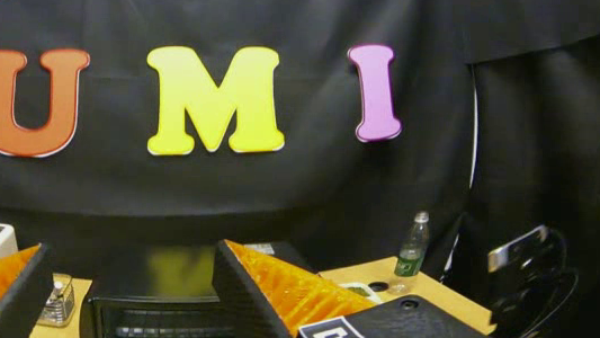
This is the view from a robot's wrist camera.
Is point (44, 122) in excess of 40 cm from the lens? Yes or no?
Yes

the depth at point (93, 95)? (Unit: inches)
Around 26.2 in.

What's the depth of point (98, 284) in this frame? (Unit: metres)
It's roughly 0.397 m from the lens.

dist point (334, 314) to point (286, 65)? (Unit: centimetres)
It comes to 80.5 cm.

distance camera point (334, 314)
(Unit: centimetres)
About 10.5 cm.

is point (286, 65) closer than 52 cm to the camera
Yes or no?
No

